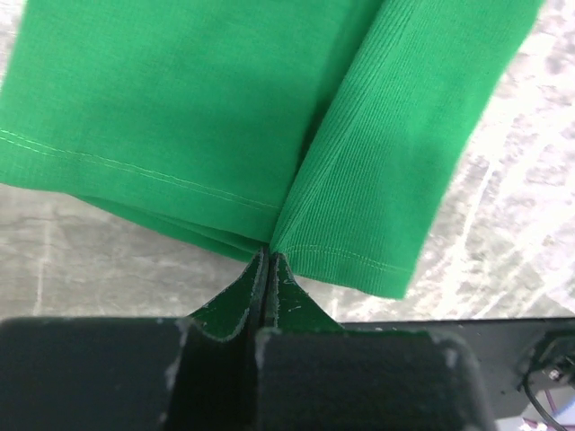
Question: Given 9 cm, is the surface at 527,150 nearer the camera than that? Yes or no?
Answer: no

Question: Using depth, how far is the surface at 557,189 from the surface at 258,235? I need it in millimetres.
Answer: 215 mm

